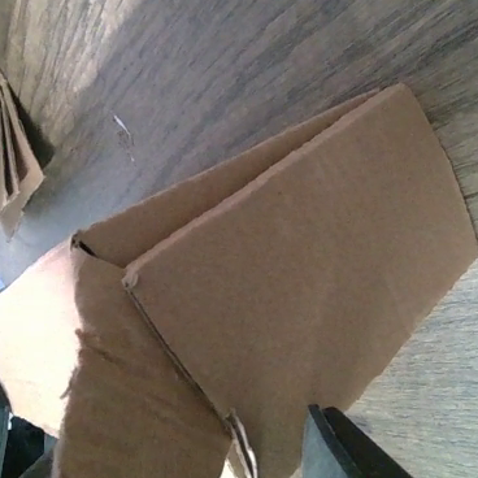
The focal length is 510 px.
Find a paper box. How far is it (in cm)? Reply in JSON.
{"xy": [174, 338], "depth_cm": 8.5}
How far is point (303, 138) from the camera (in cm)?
11.6
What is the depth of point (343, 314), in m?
0.107
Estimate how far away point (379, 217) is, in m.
0.116
